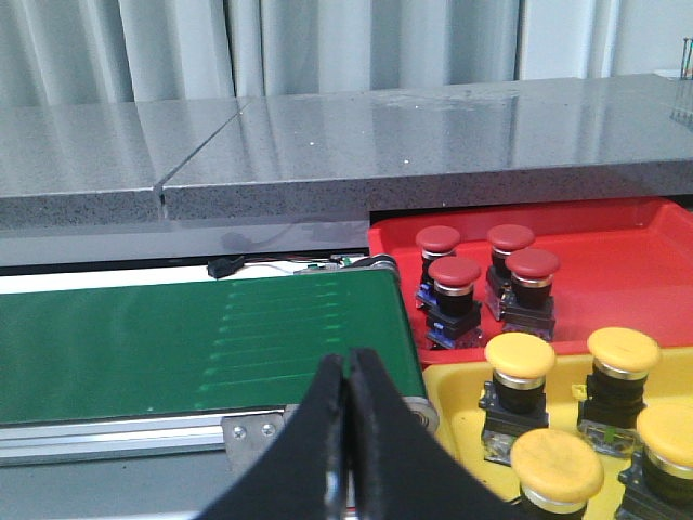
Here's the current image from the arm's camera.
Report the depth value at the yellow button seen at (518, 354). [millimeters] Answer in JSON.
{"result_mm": 298}

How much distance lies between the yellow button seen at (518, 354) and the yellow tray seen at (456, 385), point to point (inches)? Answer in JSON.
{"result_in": 3.1}

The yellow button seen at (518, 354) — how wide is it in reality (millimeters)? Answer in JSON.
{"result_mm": 37}

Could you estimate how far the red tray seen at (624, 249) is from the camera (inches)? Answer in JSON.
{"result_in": 21.8}

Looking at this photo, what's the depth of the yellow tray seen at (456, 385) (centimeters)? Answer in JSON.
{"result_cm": 36.6}

